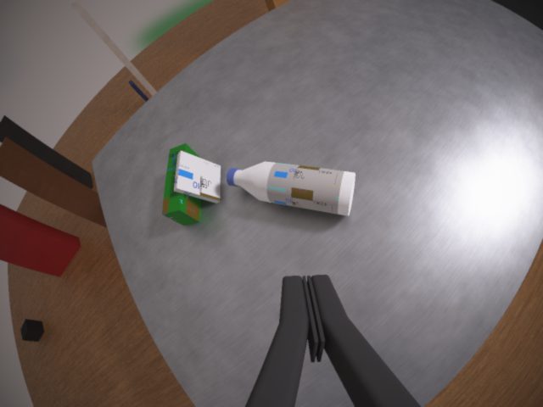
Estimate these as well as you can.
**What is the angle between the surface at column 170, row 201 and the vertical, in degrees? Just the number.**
90

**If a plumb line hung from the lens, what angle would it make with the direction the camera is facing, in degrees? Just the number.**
28

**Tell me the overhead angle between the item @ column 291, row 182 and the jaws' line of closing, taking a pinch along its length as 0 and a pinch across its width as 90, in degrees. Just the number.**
17

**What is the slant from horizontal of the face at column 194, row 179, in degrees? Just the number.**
62

